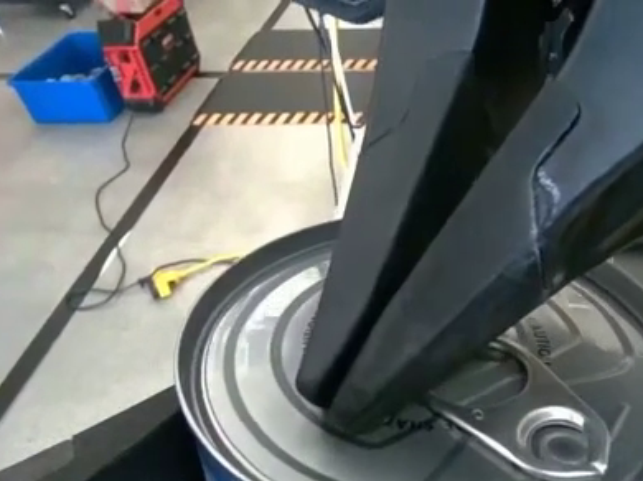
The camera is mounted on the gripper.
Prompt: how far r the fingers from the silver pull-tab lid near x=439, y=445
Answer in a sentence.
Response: The straight-line distance between the gripper tips and the silver pull-tab lid near x=439, y=445 is 32 mm.

